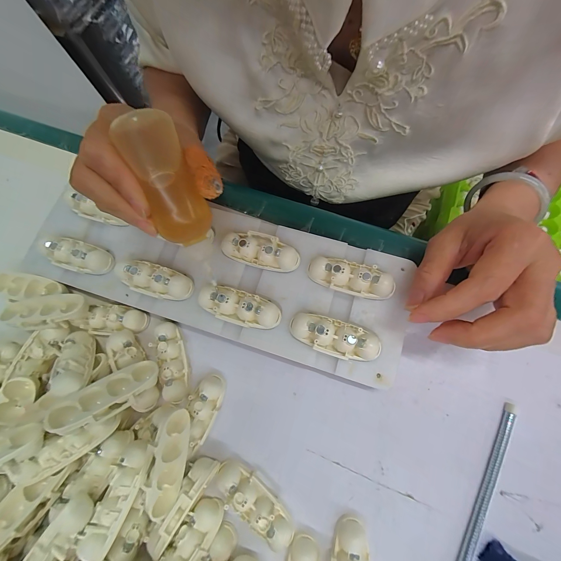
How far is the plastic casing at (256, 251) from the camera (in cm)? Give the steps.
Edge pixels: (221, 241), (300, 260)
Actual size ≈ 6.3 cm
Size in the image = √((300 − 221)² + (260 − 241)²) = 81 px
Focal length ≈ 270 px
Distance = focal length × actual size / size in the image = 270 × 6.3 / 81 = 21.0 cm
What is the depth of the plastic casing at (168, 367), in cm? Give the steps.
Edge pixels: (161, 322), (180, 402)
Actual size ≈ 6.4 cm
Size in the image = √((180 − 161)² + (402 − 322)²) = 82 px
Distance = focal length × actual size / size in the image = 270 × 6.4 / 82 = 21.1 cm
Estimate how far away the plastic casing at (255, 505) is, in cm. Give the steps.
Edge pixels: (220, 466), (292, 539)
Actual size ≈ 7.0 cm
Size in the image = √((292 − 220)² + (539 − 466)²) = 103 px
Distance = focal length × actual size / size in the image = 270 × 7.0 / 103 = 18.3 cm
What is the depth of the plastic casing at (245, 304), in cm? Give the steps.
Edge pixels: (199, 295), (280, 320)
Actual size ≈ 6.4 cm
Size in the image = √((280 − 199)² + (320 − 295)²) = 85 px
Distance = focal length × actual size / size in the image = 270 × 6.4 / 85 = 20.3 cm
